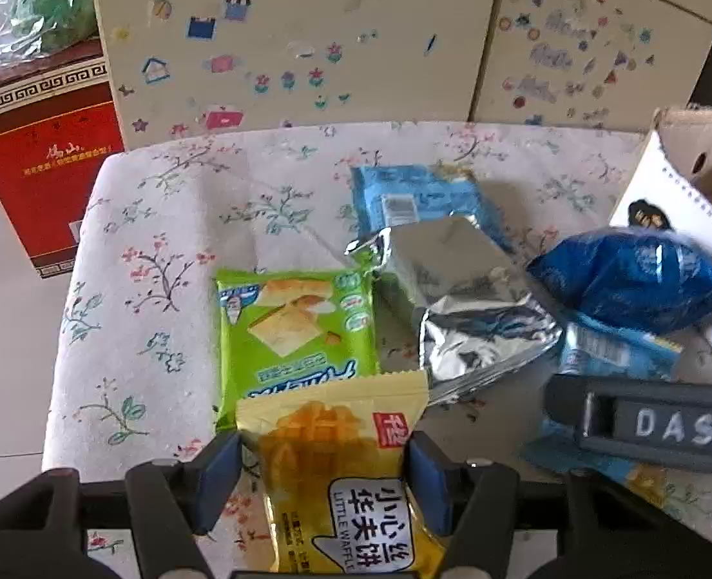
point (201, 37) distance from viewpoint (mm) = 267
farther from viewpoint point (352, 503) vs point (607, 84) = point (607, 84)
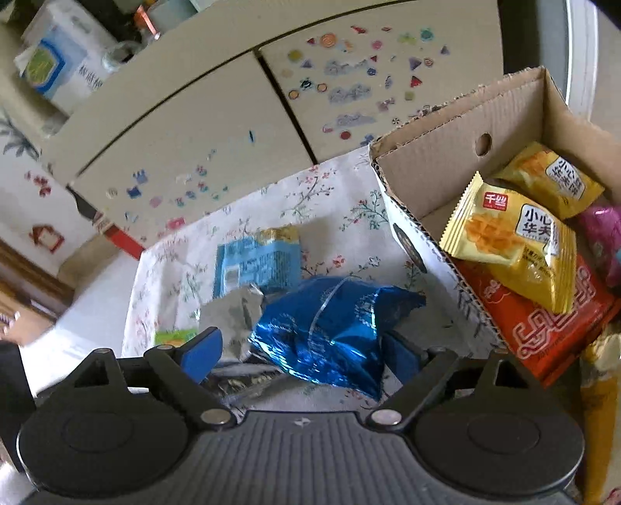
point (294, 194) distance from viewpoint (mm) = 301
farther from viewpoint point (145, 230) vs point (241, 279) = point (145, 230)
